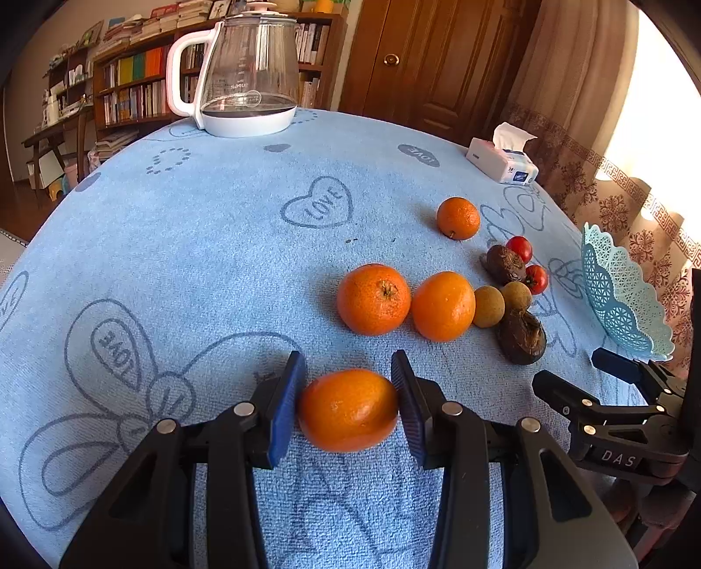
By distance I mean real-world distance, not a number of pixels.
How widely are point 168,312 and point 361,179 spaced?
21.8 centimetres

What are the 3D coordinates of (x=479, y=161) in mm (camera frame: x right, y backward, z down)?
(235, -400, -227)

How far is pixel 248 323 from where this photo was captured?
5.40 inches

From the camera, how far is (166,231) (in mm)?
165

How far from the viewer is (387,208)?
0.779 ft

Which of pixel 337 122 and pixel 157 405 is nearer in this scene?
pixel 157 405

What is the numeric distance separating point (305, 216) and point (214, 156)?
0.15 m

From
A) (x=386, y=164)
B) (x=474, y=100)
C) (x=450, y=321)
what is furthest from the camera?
(x=474, y=100)

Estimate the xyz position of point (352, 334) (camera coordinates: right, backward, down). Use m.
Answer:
(0.002, -0.148, 0.025)

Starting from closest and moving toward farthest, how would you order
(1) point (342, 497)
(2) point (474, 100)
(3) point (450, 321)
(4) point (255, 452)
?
1. (4) point (255, 452)
2. (1) point (342, 497)
3. (3) point (450, 321)
4. (2) point (474, 100)

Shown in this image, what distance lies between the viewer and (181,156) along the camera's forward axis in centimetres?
23.3

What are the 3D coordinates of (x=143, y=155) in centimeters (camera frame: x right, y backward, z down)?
(-24.5, -22.3, -16.0)

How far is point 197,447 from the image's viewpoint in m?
0.06

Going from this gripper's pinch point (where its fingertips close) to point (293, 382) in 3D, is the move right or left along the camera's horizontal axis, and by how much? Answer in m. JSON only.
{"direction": "left", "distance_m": 0.020}

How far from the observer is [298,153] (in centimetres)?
27.8

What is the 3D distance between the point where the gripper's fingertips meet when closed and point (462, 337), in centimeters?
8.0

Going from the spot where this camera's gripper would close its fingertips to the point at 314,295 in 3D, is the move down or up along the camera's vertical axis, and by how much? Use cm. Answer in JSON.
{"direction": "up", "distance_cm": 3.1}

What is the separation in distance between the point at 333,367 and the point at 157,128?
186.9 centimetres

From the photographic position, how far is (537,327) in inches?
5.78

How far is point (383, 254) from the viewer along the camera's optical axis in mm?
197

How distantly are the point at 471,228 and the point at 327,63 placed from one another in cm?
113.1

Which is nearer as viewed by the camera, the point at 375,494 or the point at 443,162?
the point at 375,494

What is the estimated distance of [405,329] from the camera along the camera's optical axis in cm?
15.7

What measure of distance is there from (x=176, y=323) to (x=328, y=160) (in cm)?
23.6

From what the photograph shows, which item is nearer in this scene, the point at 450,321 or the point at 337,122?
the point at 450,321

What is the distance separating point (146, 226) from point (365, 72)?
4.395 ft

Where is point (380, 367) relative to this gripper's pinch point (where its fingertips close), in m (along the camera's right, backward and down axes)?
(0.017, -0.007, 0.007)
